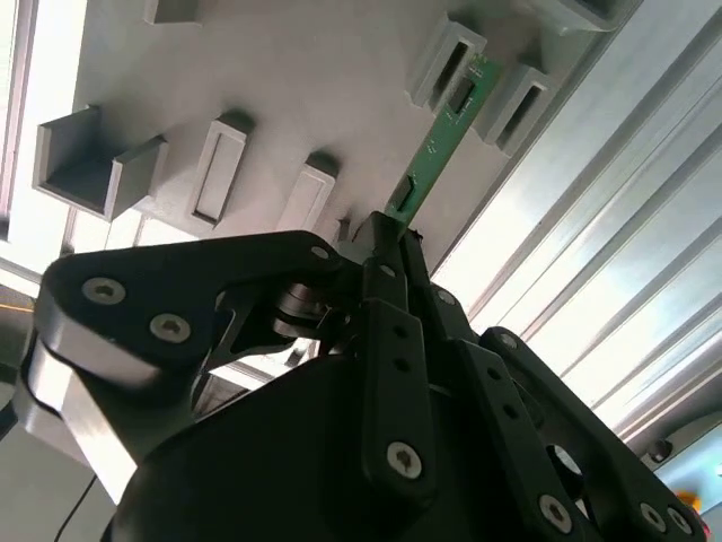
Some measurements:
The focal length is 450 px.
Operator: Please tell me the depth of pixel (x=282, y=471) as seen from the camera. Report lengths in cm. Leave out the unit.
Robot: 6.4
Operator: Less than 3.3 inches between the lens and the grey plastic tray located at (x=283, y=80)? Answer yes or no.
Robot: No
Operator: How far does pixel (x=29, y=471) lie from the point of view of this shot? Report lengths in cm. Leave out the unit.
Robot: 122.0
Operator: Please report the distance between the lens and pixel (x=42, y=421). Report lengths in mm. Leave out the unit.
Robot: 82
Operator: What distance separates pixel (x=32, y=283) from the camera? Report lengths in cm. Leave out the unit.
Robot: 29.1
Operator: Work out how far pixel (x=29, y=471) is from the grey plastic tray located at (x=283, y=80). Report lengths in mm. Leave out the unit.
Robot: 1487
